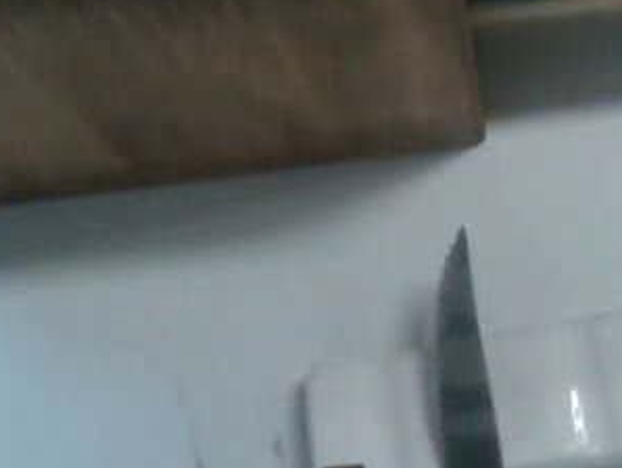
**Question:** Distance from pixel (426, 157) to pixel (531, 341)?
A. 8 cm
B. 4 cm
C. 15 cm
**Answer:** A. 8 cm

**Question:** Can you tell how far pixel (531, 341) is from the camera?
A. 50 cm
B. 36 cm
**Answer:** B. 36 cm

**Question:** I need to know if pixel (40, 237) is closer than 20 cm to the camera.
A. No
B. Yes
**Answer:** A. No

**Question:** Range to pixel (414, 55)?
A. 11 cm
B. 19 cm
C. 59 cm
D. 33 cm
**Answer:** D. 33 cm

